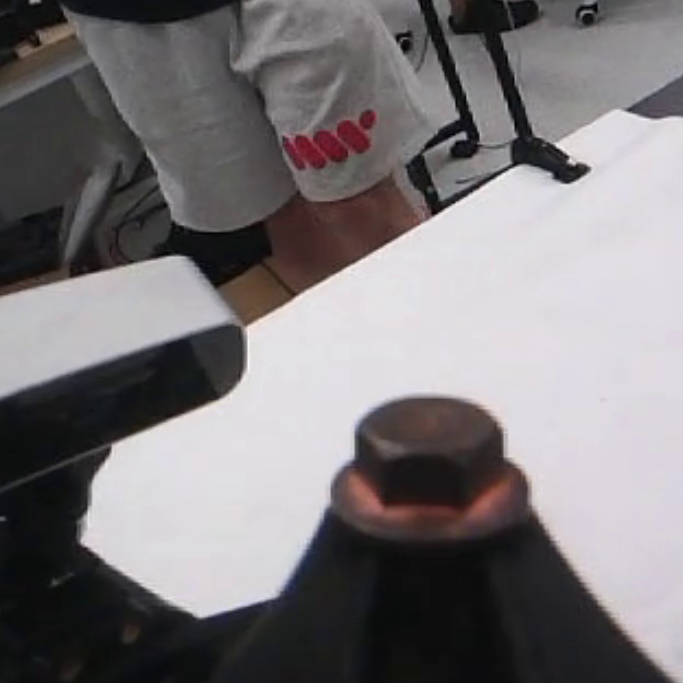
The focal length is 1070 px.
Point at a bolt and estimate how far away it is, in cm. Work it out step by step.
Position in the image: (427, 452)
Edges: (358, 448), (504, 457)
Apparent size = √((504 - 358)² + (457 - 448)²) = 146 px
Physical size ≈ 1.5 cm
Depth = focal length · physical size / apparent size = 1070 · 1.5 / 146 = 11.0 cm
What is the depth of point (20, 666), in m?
0.18
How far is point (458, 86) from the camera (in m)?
2.52
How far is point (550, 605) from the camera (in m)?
0.09
